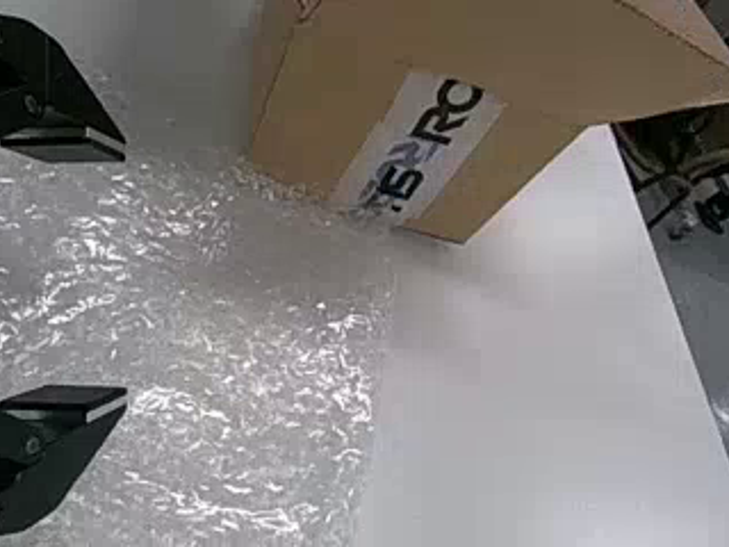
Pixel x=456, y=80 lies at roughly two hundred forty-four millimetres from the camera.
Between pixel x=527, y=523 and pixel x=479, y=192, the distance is one hundred eighty-seven millimetres.
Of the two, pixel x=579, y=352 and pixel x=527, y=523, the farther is pixel x=579, y=352.
